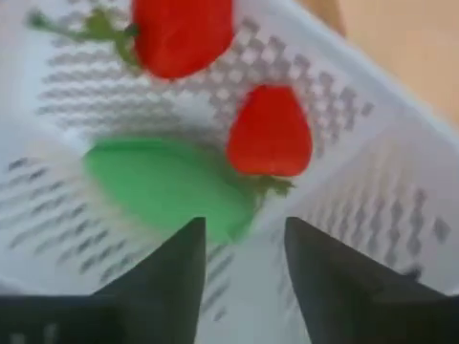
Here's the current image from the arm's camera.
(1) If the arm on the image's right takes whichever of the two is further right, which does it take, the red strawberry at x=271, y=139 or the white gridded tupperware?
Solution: the red strawberry
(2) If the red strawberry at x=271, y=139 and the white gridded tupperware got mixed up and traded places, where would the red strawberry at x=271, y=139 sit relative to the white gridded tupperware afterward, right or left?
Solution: left
